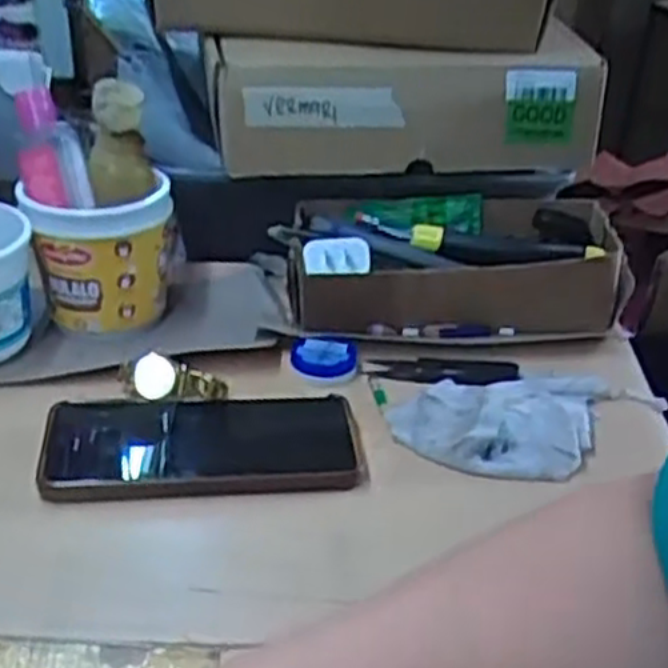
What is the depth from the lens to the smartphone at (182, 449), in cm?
53.0
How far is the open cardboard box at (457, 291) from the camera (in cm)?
66.0
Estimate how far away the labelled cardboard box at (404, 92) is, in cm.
66.6
